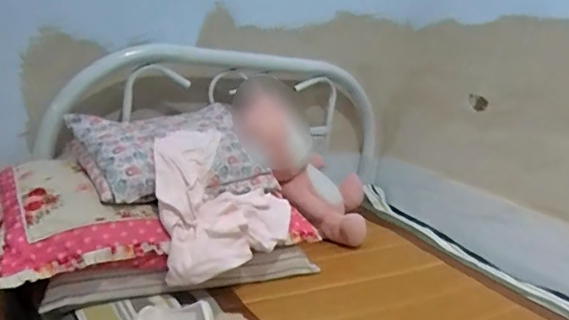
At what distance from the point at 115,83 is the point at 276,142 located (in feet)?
1.600

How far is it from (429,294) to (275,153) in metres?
0.594

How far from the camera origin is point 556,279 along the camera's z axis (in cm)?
152.5

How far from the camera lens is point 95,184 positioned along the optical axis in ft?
3.833

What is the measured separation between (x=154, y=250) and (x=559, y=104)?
1228 mm

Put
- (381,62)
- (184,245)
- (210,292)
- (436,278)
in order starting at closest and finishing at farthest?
(184,245), (210,292), (436,278), (381,62)

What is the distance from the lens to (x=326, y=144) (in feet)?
5.932

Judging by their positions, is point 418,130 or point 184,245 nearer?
point 184,245

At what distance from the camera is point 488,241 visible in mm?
1705

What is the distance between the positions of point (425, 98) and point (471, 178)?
33.4cm

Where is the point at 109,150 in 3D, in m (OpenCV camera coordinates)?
(-0.407, -0.023, 1.148)

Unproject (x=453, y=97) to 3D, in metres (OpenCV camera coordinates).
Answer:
(0.598, -0.221, 1.756)

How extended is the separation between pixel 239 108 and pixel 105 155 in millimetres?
417

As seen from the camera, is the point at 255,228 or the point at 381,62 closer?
the point at 255,228

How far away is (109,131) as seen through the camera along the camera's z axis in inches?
47.78

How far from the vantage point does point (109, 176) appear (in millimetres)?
1111

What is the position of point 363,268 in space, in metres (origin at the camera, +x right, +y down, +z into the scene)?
(0.232, 0.318, 1.457)

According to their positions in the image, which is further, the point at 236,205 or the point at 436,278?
the point at 436,278

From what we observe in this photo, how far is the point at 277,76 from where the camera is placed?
1637 millimetres

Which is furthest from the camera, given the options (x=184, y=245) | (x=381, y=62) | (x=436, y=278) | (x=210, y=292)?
(x=381, y=62)

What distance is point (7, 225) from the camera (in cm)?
103.8

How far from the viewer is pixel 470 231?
1755 millimetres

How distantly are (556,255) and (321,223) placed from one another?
2.392 ft
